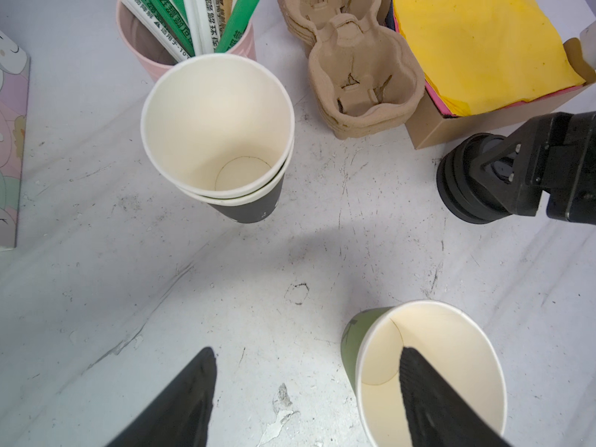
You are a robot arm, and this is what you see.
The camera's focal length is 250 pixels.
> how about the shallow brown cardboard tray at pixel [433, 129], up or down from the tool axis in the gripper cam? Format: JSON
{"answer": "up"}
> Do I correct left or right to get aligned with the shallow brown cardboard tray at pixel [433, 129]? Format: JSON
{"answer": "right"}
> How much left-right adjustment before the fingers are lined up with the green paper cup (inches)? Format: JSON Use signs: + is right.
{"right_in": 3.9}
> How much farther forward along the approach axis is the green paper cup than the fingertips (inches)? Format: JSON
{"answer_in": 2.3}
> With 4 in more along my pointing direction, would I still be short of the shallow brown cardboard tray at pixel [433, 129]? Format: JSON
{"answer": true}
